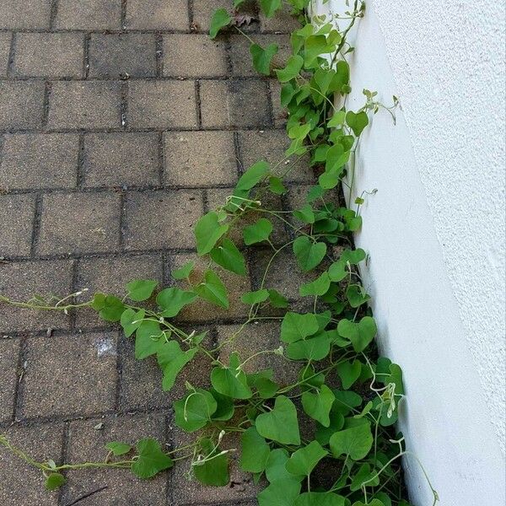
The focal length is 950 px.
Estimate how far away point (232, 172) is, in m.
1.65
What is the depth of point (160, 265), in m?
1.53
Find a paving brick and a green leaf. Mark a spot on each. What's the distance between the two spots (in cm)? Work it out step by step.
Paving brick: pixel (70, 374), depth ~ 141.2 cm
Green leaf: pixel (280, 422), depth ~ 128.5 cm
Difference in the image plane ~ 31.3 cm
Depth difference = 141.2 - 128.5 = 12.7 cm
Distance = sqrt(difference in the image plane**2 + depth difference**2) = sqrt(31.3**2 + 12.7**2) = 33.8 cm
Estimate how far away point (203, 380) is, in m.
1.43
